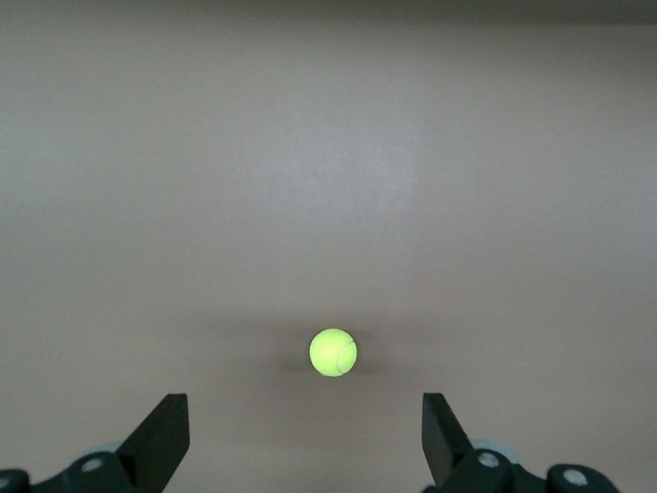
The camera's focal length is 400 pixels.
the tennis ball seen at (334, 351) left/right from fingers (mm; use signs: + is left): -13
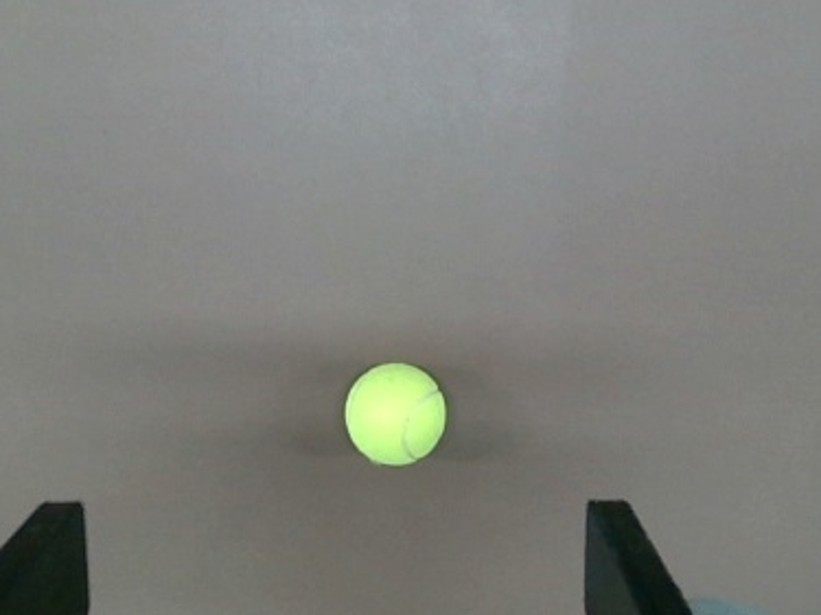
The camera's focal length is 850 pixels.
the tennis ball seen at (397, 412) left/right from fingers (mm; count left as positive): -13
